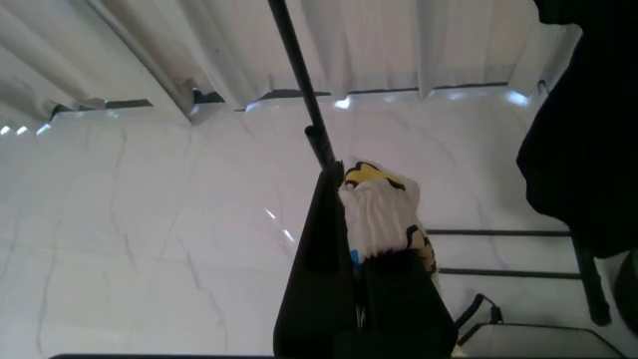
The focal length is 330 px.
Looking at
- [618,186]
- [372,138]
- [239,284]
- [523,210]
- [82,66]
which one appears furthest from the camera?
[82,66]

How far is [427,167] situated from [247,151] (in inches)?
34.05

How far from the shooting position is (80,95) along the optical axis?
1952mm

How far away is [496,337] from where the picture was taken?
80.8 centimetres

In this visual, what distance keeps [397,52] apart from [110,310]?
1.689 m

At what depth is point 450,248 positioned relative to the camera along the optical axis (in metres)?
1.175

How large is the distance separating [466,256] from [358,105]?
860 millimetres

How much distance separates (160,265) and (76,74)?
121.6 cm

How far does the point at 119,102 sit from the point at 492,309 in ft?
7.356

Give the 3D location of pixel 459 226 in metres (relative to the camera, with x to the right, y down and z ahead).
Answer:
(0.526, 0.171, 1.205)

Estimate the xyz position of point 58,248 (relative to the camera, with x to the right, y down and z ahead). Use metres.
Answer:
(-1.317, 0.344, 1.624)

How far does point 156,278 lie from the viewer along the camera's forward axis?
55.62 inches

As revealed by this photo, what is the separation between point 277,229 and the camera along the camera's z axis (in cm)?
138.7

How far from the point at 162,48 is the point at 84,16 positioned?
12.78 inches

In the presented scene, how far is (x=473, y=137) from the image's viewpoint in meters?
1.374

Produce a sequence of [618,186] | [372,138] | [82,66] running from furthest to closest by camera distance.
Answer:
[82,66] > [372,138] > [618,186]

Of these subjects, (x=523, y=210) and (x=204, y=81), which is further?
(x=204, y=81)

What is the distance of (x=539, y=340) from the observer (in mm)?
777

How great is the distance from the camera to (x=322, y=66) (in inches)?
58.64

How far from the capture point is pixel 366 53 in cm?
146.1

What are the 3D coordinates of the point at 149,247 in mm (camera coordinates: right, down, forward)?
(-785, 311, 1499)

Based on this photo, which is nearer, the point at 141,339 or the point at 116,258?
the point at 141,339
